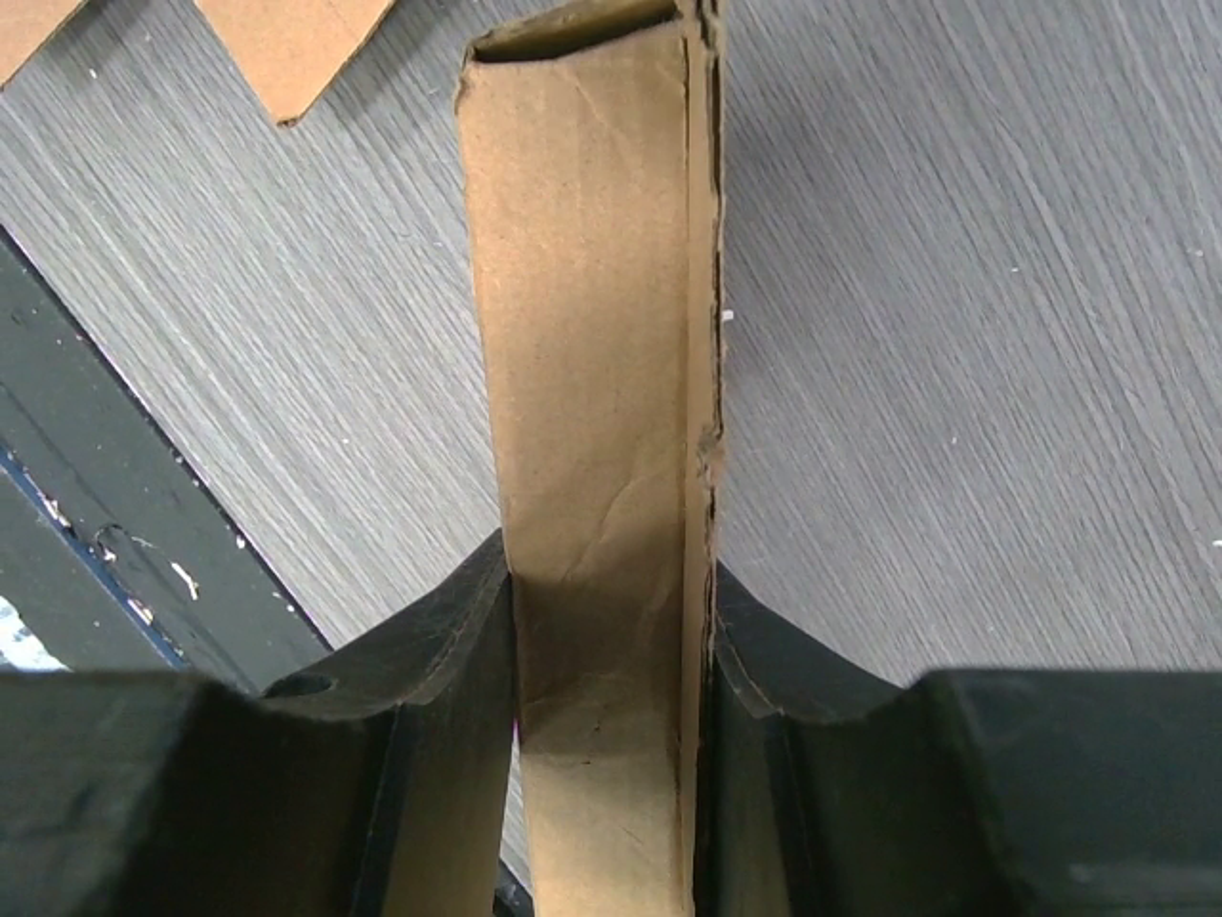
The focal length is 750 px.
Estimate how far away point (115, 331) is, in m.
0.254
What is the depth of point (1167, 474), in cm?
22.9
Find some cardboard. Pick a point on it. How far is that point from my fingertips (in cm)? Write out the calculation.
Where the fingertips would meet: pixel (599, 548), depth: about 14.9 cm
Cardboard: pixel (587, 104), depth: about 8.8 cm
Ahead = object depth - fingertip depth = 8.8 - 14.9 = -6.1 cm
Right of the fingertips: about 0.0 cm
Down from the fingertips: about -6.0 cm
Straight-line distance = sqrt(ahead^2 + right^2 + down^2) = sqrt((-6.1)^2 + 0.0^2 + (-6.0)^2) = 8.6 cm
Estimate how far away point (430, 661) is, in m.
0.083
